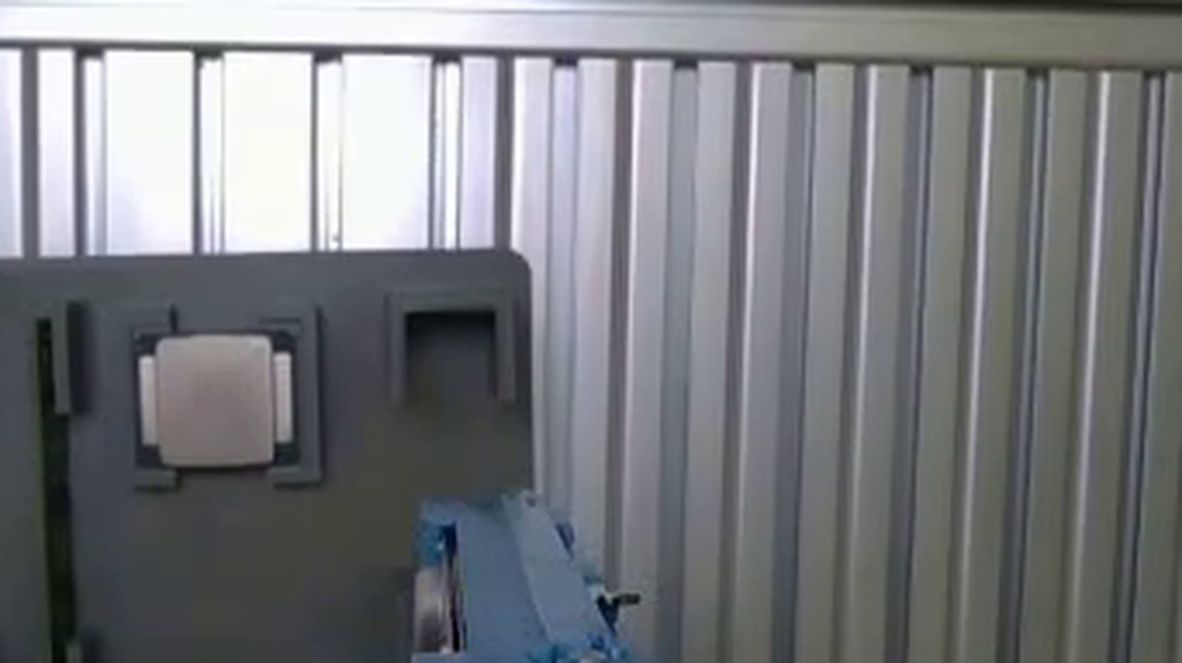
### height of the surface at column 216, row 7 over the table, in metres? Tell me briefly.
Its height is 0.000 metres.

